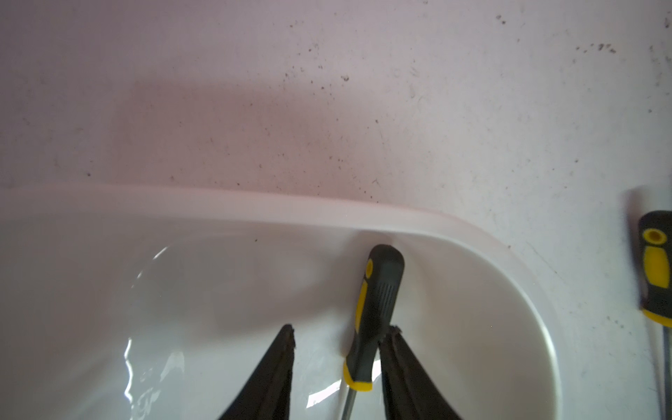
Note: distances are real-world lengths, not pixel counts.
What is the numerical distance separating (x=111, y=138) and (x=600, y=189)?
0.258 meters

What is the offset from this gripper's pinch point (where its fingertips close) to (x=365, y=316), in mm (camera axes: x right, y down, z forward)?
(12, -6, 7)

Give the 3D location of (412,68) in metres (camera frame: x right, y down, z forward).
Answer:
(0.038, -0.067, 0.120)

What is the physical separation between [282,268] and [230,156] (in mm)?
56

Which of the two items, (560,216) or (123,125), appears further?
(560,216)

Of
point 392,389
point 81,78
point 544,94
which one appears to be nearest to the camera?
point 392,389

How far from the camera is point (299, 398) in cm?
11.9

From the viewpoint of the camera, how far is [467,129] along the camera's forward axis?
0.125 meters

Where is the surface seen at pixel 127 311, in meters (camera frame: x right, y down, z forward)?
(-0.095, 0.044, 0.106)

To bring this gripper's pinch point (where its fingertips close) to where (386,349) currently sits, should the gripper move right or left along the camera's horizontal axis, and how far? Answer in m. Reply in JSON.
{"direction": "right", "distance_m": 0.017}

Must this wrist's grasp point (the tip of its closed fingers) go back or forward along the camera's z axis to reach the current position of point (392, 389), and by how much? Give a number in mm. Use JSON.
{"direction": "back", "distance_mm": 22}

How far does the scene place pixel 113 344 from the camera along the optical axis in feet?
0.345

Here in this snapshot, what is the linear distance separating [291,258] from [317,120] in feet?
0.211

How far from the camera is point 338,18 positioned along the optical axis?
115mm

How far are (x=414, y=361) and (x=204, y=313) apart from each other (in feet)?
0.311

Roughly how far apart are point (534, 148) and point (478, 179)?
38 millimetres

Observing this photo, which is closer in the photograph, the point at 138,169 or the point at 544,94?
the point at 138,169

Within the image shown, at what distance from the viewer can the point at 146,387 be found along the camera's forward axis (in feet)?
0.361

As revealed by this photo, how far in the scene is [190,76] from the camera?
10.8 centimetres

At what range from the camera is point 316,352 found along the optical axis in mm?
118

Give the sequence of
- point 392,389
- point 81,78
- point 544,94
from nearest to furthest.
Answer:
point 392,389
point 81,78
point 544,94

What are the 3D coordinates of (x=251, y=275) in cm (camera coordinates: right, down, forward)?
(-4.1, 3.0, 11.2)

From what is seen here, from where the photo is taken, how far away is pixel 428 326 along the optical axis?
0.119 meters

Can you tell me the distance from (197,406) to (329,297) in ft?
0.263

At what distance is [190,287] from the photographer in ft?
0.359

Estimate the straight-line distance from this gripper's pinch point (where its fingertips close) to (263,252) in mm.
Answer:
49
